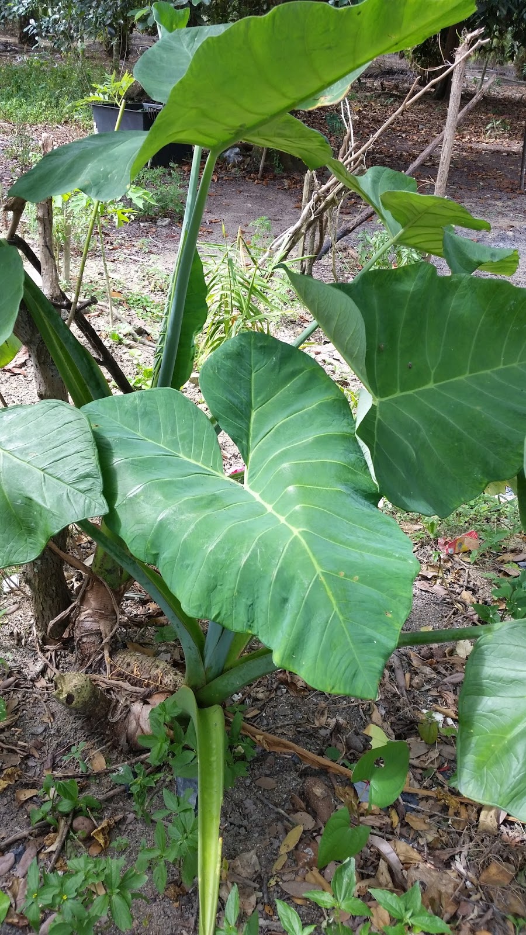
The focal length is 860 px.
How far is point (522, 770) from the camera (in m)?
1.23
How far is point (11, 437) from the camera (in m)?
1.31
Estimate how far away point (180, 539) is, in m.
1.23
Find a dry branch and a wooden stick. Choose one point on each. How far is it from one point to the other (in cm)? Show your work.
Dry branch: pixel (353, 165), depth ≈ 304.6 cm
Wooden stick: pixel (408, 170), depth ≈ 279.6 cm
Gap across the image ≈ 18.7 cm
Depth gap = 304.6 - 279.6 = 25.0 cm
Straight-line distance = √(gap across the image² + depth gap²) = √(18.7² + 25.0²) = 31.2 cm
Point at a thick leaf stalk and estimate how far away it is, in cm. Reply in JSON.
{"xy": [183, 277], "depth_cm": 149.1}
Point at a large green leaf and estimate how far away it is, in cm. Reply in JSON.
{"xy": [269, 522], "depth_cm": 125.5}
